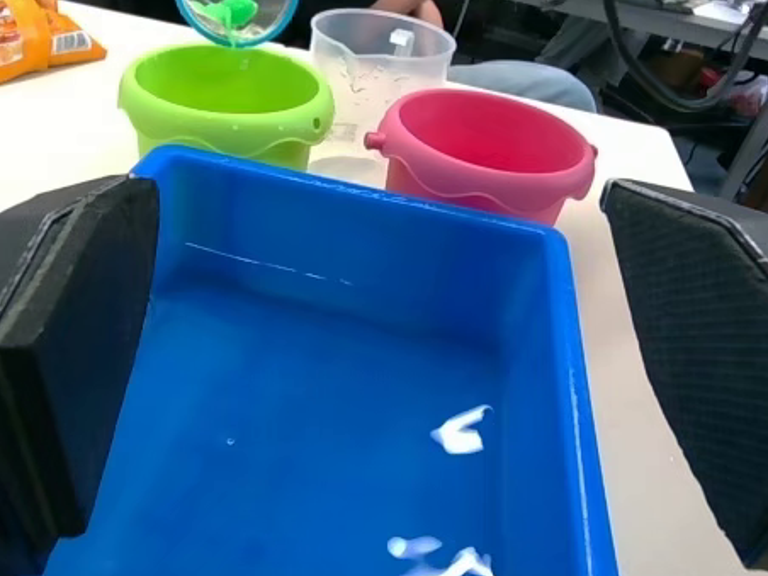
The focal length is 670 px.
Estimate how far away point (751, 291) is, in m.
0.065
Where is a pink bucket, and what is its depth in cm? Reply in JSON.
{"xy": [529, 175], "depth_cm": 31.9}
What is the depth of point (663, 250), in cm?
8.1
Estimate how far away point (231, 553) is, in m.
0.217
